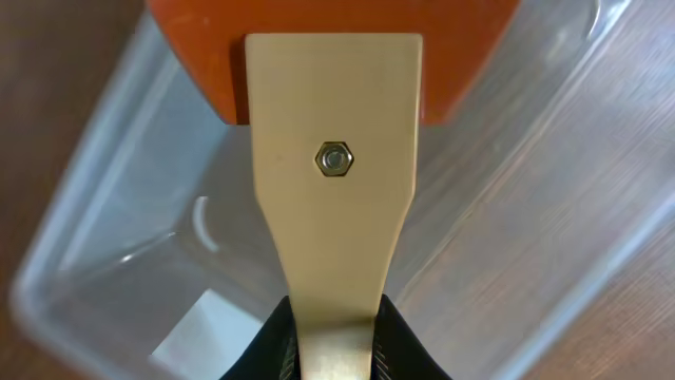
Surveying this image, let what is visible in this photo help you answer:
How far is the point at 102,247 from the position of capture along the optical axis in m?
0.17

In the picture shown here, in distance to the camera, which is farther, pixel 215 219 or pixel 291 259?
pixel 215 219

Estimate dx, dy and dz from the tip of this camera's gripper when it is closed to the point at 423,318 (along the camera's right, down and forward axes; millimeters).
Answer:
(60, 55, 144)

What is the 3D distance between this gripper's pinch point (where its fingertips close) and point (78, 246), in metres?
0.12

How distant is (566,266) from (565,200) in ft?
0.15

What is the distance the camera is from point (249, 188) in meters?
0.23

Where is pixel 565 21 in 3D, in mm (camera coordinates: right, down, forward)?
(135, -101, 201)

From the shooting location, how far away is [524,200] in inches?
8.73

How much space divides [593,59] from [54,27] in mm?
336

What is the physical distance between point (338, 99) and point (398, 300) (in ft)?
0.67

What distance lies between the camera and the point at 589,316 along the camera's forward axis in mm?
234

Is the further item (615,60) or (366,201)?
(615,60)

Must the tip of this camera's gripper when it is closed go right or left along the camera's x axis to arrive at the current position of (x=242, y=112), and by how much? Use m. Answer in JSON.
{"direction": "left", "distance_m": 0.017}

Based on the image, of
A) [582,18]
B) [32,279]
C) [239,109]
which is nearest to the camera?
[239,109]

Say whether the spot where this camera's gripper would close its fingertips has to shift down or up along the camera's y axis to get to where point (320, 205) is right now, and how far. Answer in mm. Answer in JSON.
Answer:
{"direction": "up", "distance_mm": 31}

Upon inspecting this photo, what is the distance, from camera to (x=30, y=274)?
0.14 metres

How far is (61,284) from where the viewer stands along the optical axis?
148mm

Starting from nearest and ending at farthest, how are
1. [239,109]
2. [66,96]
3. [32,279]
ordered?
[239,109], [32,279], [66,96]

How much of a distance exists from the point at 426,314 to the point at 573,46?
0.19 m

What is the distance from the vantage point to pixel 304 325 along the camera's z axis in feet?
0.25

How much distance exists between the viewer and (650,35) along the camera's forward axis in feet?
0.66

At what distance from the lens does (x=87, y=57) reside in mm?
219

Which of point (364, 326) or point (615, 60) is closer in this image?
point (364, 326)

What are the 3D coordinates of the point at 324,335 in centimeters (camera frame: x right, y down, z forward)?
(-0.3, 3.3, 7.9)

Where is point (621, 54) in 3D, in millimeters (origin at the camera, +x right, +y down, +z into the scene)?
(170, -82, 203)

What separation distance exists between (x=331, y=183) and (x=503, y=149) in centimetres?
18.6

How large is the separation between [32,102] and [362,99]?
0.27 metres
